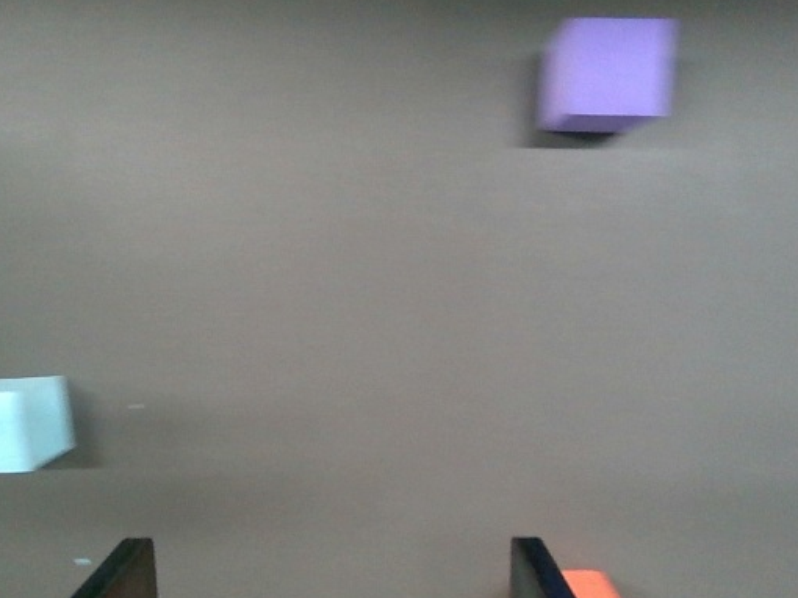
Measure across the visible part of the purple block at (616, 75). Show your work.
Actual span ≈ 9.8 cm
Edges: (542, 73), (672, 77)
Apparent span = sqrt((672 - 542)^2 + (77 - 73)^2) = 130 px
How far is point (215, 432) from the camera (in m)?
0.503
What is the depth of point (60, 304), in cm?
49.3
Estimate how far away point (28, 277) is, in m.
0.490
